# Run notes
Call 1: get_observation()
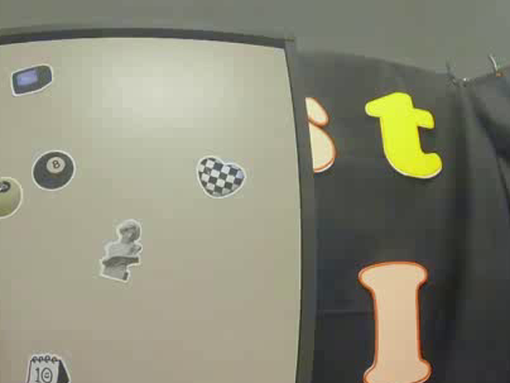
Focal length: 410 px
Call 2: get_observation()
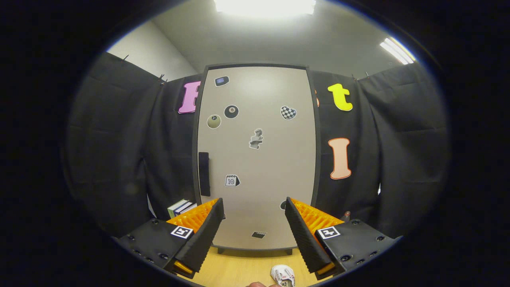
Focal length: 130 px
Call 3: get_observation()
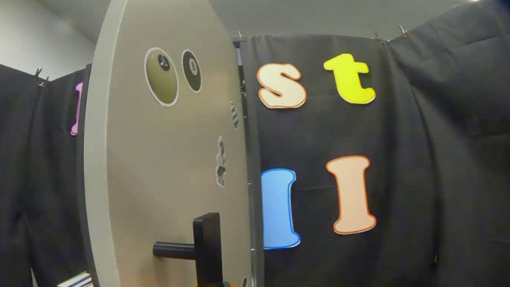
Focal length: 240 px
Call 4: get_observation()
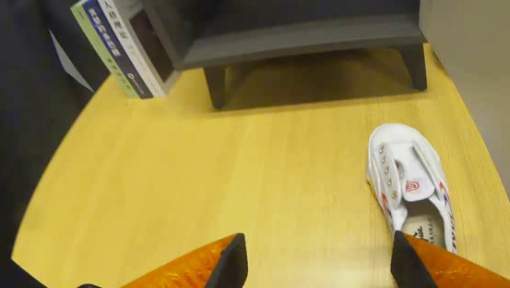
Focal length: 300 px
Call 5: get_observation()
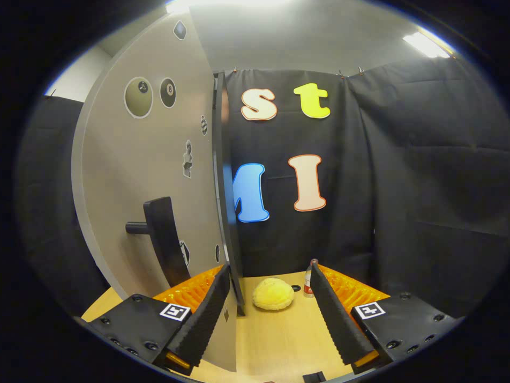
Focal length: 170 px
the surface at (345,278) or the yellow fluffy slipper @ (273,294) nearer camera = the surface at (345,278)
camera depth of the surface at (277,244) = 89.0 cm
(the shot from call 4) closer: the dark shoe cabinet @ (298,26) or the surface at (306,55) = the dark shoe cabinet @ (298,26)
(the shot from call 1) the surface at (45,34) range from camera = 42.2 cm
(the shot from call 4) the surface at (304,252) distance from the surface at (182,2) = 42.0 cm
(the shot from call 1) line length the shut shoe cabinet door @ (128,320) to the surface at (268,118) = 28.2 cm
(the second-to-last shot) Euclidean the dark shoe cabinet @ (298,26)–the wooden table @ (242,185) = 26.1 cm
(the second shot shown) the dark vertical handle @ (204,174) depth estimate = 33.4 cm
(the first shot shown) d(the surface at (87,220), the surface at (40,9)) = 161.2 cm
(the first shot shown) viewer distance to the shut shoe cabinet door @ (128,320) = 34.2 cm
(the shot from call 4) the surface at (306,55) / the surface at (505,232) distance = 47.8 cm
